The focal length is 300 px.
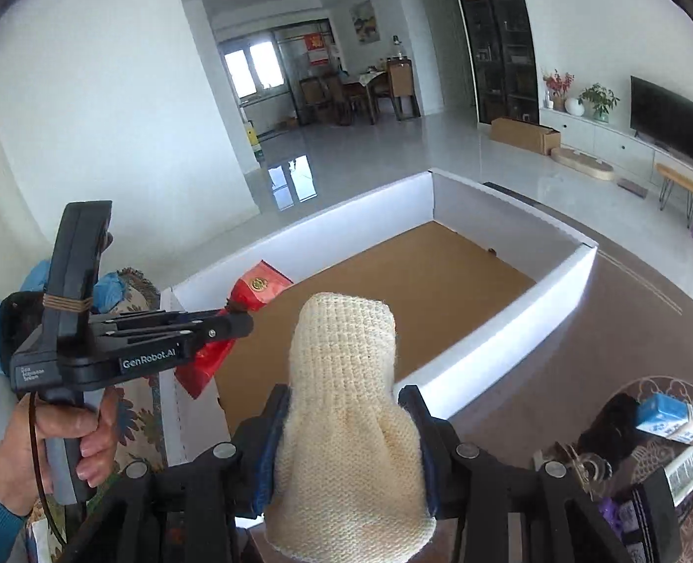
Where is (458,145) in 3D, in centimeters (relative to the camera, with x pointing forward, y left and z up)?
(256.1, -105.8, 132.1)

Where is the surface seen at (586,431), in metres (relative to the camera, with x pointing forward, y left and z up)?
(0.204, -0.241, -0.141)

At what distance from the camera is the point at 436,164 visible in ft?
7.401

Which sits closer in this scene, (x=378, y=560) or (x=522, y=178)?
(x=378, y=560)

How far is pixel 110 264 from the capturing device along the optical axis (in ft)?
5.399

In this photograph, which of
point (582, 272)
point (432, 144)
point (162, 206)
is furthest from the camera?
point (432, 144)

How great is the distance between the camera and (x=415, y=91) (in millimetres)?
3622

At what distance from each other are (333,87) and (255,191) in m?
2.521

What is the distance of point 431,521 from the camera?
65 millimetres

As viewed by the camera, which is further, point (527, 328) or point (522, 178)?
point (522, 178)

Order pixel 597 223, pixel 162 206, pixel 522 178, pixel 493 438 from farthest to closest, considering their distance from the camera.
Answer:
pixel 522 178 > pixel 162 206 > pixel 597 223 > pixel 493 438

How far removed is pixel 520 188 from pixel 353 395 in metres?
2.131

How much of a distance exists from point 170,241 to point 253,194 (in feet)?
3.073

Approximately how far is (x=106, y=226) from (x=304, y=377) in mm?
142

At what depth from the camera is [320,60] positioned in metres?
4.411

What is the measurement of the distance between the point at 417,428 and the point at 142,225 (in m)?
2.135

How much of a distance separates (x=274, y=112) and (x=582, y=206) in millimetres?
4882

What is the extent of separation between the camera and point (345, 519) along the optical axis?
0.063m

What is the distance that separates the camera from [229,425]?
314mm

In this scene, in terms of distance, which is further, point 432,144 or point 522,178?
point 432,144

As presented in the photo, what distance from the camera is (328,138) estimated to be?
362.8 centimetres

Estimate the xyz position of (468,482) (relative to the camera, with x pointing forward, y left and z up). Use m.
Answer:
(0.062, -0.033, -0.052)

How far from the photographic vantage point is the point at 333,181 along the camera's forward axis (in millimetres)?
2322
